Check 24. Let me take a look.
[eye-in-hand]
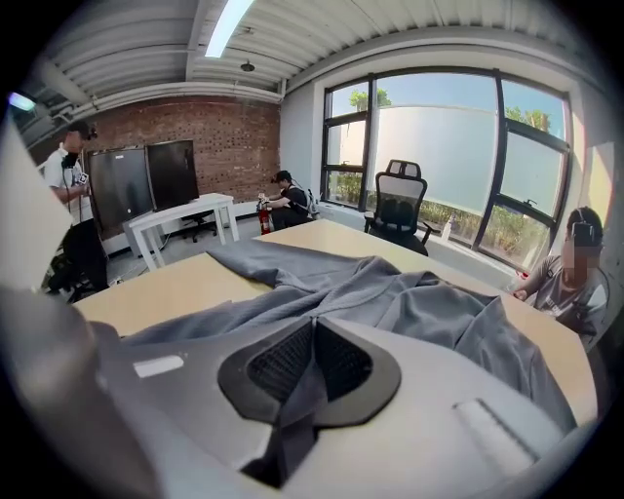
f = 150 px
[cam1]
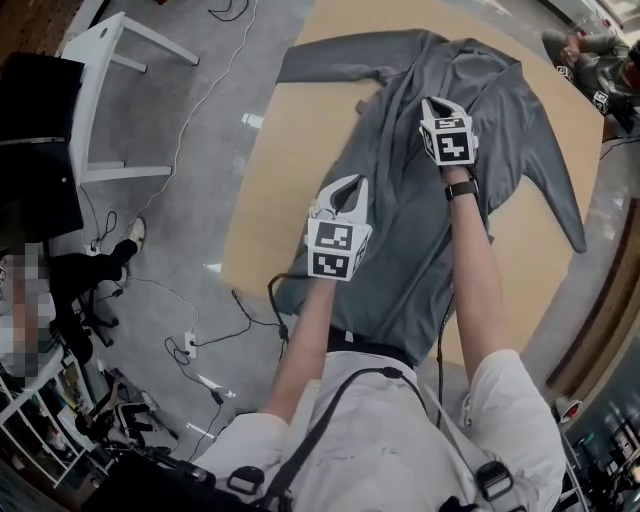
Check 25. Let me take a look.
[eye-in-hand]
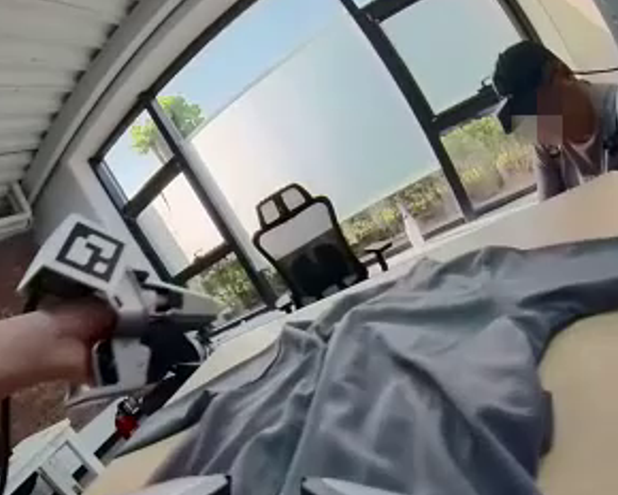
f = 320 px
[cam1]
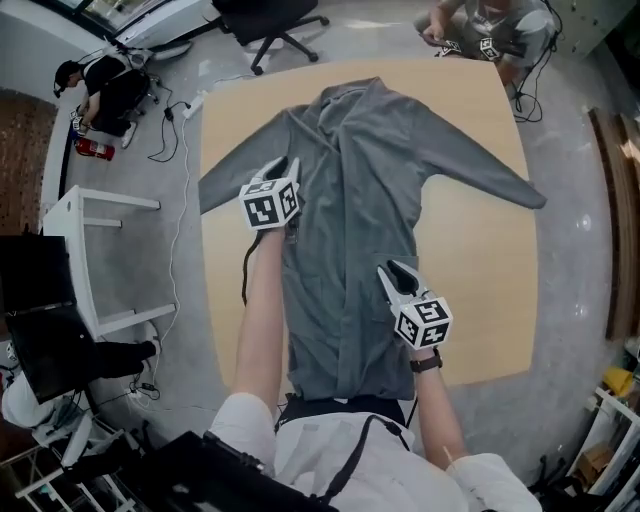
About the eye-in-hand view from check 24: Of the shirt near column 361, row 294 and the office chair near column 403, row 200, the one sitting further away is the office chair.
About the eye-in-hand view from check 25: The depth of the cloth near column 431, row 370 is 0.8 ft.
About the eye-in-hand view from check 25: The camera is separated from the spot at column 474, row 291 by 1.2 ft.
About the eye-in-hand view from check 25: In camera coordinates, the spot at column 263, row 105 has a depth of 7.6 ft.
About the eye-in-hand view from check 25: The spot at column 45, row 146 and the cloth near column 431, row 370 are 11.1 ft apart.
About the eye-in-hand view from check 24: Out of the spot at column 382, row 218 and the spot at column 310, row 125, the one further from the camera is the spot at column 310, row 125.
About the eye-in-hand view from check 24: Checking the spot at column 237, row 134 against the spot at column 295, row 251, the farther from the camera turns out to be the spot at column 237, row 134.
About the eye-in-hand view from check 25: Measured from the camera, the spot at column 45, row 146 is 7.7 ft away.
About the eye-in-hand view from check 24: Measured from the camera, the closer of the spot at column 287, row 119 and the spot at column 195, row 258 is the spot at column 195, row 258.
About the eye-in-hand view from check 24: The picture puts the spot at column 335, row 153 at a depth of 7.4 ft.
